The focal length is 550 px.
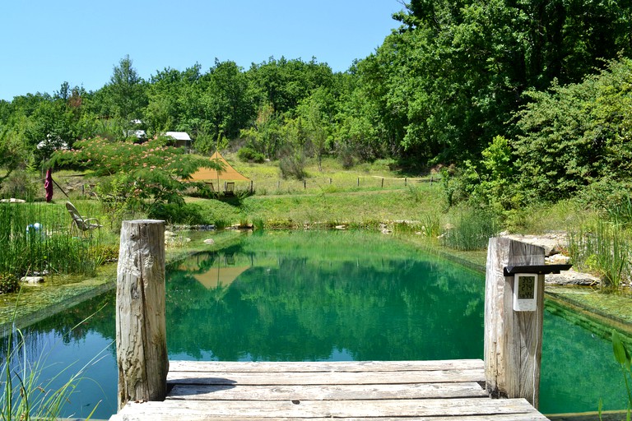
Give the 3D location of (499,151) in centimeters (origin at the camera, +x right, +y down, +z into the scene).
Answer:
(460, -148, 1387)

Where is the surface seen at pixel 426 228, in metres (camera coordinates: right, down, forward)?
(2.89, 0.46, 14.43)

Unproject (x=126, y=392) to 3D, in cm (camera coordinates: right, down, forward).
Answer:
(-94, 90, 273)

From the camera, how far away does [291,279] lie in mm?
9258

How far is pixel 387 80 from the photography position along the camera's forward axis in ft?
89.2

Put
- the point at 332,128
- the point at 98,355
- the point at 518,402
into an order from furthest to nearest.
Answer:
the point at 332,128 > the point at 98,355 > the point at 518,402

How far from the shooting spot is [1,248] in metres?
6.21

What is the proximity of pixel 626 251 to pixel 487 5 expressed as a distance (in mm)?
9421

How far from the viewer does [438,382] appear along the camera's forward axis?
9.89ft

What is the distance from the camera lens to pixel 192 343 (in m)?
5.41

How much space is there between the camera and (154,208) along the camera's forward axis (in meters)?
16.1

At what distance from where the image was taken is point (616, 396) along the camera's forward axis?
12.3 feet

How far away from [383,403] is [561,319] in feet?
12.8

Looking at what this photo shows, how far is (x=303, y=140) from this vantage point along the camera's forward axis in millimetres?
34438

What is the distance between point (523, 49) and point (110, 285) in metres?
11.9

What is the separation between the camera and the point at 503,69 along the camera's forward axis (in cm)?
1514

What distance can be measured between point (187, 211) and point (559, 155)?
37.4ft

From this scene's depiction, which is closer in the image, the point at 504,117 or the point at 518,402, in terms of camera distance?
the point at 518,402

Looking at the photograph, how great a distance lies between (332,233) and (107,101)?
39537mm

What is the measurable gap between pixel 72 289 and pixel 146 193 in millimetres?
9977

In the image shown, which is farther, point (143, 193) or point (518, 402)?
point (143, 193)

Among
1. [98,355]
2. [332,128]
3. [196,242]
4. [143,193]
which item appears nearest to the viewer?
[98,355]

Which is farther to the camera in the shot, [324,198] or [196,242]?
[324,198]
